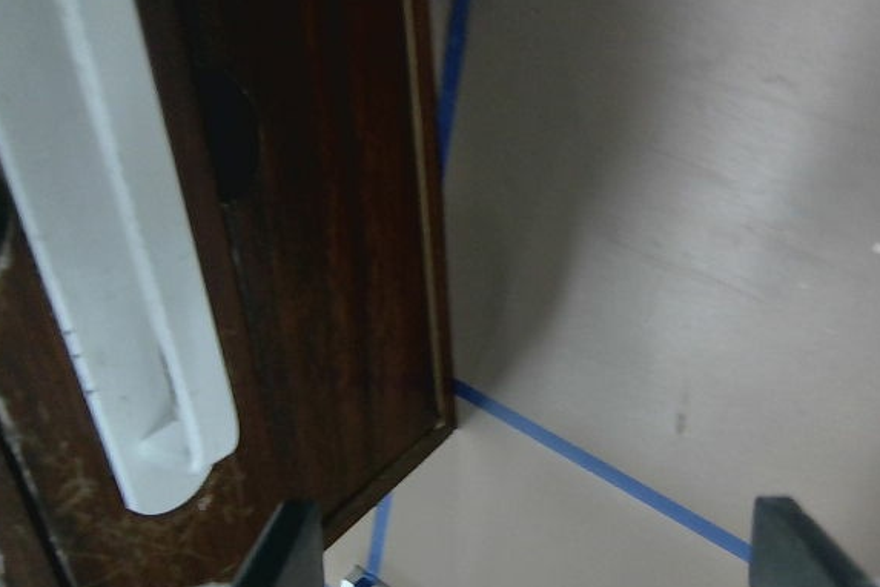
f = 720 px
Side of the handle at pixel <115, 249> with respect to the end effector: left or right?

left

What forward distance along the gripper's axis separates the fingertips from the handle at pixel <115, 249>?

2.8 centimeters

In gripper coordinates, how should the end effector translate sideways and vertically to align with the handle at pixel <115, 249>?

left by 10.3 centimeters; up by 5.5 centimeters

